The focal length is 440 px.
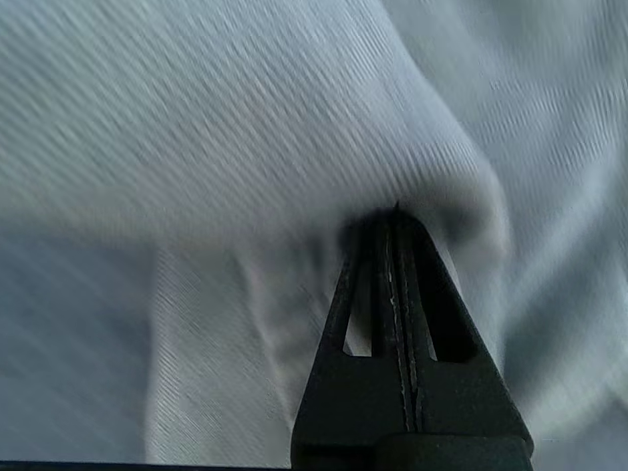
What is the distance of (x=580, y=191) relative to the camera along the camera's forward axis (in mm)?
120

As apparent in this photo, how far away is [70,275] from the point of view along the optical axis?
0.124 metres

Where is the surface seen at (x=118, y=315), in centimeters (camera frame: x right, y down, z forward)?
(-5.5, 2.3, 12.7)

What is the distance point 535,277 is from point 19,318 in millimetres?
151

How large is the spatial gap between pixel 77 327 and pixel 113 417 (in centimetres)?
3.0

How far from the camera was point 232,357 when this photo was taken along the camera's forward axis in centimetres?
13.4

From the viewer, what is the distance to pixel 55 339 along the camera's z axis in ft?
0.414

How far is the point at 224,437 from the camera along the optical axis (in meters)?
0.141

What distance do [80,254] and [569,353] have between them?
15.4 centimetres

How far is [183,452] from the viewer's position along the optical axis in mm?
139

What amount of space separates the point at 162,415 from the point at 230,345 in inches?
1.22

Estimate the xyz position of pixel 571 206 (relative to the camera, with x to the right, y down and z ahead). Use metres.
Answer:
(0.076, -0.009, 0.121)

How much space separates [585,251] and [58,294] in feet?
0.509

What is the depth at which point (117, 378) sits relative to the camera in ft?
0.429

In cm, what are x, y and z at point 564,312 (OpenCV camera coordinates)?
(8.3, 2.5, 13.6)

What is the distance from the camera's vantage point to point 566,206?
0.398 feet

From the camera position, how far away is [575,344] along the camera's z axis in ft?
0.450
